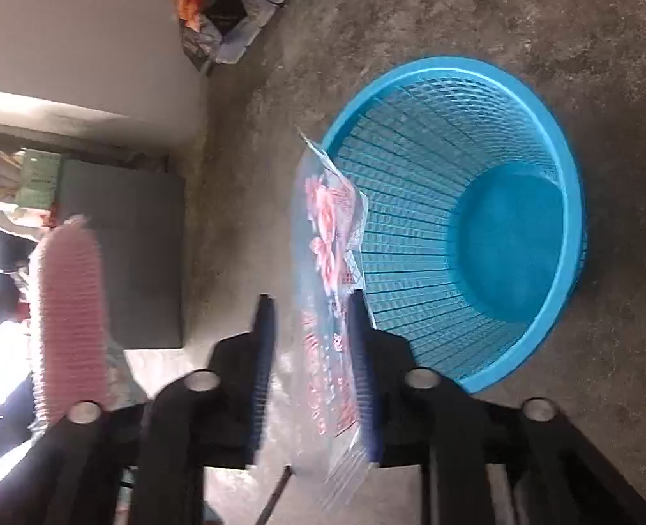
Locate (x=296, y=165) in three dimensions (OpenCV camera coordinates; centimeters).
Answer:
(-5.2, -18.9, 75.2)

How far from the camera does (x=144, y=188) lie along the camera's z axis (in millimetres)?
1141

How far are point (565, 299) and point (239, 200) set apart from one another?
2.734 ft

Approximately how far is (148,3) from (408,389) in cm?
141.1

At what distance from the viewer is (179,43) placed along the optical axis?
1.09m

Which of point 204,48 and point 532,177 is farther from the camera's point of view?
point 204,48

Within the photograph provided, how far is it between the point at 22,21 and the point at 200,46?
617 millimetres

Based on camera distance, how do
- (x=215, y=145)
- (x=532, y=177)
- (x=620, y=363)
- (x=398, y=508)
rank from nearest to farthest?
(x=620, y=363) < (x=532, y=177) < (x=398, y=508) < (x=215, y=145)

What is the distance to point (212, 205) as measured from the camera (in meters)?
1.04

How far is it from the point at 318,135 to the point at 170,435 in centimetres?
68.9

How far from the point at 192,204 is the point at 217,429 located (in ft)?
3.85

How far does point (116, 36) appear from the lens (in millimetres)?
952

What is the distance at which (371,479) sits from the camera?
1.883 feet

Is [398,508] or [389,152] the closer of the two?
[389,152]

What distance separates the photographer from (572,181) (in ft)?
0.60

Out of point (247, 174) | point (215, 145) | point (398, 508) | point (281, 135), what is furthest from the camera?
point (215, 145)

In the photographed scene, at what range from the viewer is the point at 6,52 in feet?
2.38

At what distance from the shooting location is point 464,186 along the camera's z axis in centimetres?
42.7

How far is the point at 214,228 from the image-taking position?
1.03 metres

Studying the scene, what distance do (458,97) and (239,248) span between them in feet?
2.33

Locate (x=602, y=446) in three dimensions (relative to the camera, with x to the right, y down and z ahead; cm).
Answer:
(30.7, 21.5, 31.7)

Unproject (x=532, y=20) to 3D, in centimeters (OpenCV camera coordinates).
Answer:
(27.4, -29.7, 37.8)

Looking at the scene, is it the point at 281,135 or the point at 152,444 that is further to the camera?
the point at 281,135
